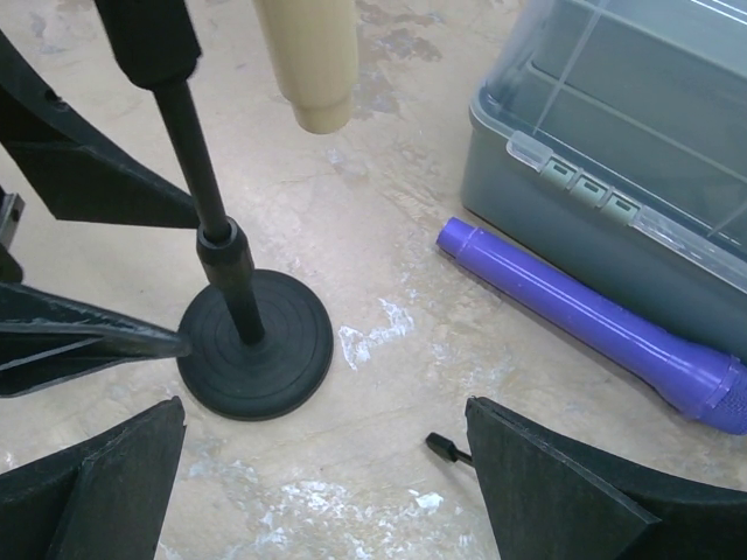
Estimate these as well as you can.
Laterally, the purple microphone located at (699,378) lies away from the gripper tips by 0.232m right.
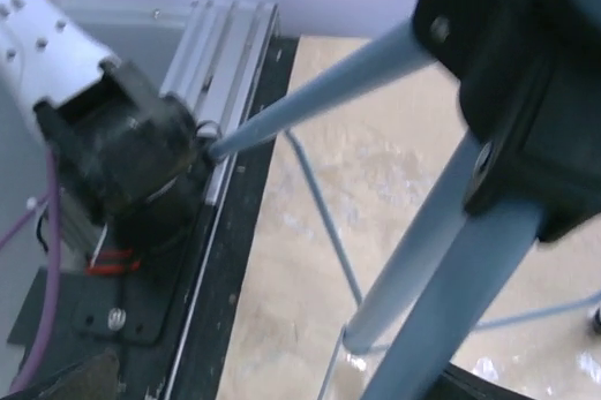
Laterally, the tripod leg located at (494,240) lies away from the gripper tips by 0.047m right.
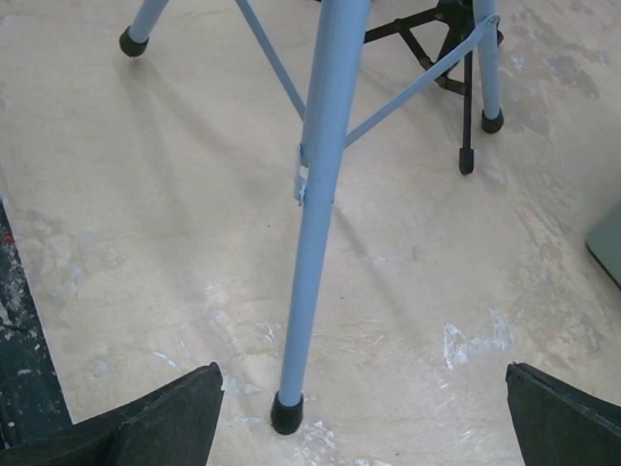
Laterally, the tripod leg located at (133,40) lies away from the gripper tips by 0.182m left.
